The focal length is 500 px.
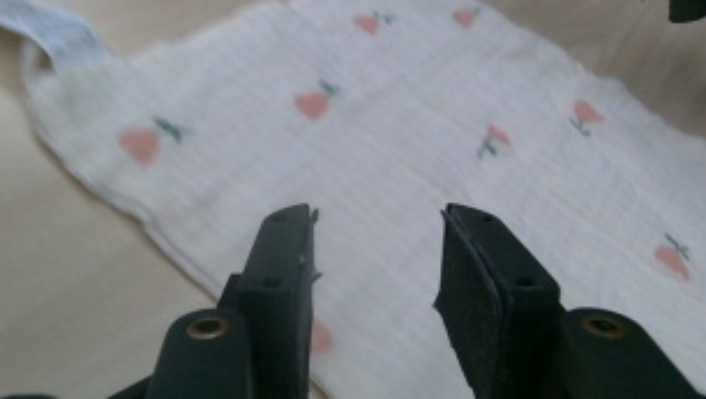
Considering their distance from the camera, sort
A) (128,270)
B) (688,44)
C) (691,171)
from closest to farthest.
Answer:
(128,270) < (691,171) < (688,44)

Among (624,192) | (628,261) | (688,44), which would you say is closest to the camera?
(628,261)

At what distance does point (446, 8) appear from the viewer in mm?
329

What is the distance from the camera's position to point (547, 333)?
0.244ft

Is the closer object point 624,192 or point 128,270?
point 128,270

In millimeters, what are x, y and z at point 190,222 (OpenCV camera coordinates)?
(-59, 8, 179)

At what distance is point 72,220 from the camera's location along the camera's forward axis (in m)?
0.166

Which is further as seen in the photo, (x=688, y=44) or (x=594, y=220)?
(x=688, y=44)

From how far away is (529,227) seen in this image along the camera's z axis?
0.226 m

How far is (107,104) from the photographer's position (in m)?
0.201

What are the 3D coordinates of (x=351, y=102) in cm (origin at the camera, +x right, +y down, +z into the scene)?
(-0.1, -4.7, 24.4)

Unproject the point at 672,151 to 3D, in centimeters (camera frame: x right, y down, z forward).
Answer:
(18.4, -2.8, 29.6)

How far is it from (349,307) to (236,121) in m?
0.096

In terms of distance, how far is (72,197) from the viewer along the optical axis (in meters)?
0.172

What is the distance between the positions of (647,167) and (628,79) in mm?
85

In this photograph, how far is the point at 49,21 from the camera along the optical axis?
0.221 m

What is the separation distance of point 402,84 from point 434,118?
0.027 metres

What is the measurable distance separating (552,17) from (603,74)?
0.061 meters

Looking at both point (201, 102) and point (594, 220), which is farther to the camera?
point (594, 220)

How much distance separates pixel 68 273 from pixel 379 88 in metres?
0.166

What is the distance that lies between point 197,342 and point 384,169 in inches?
6.41

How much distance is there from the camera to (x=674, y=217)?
0.259 m

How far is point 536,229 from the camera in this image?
0.740 ft
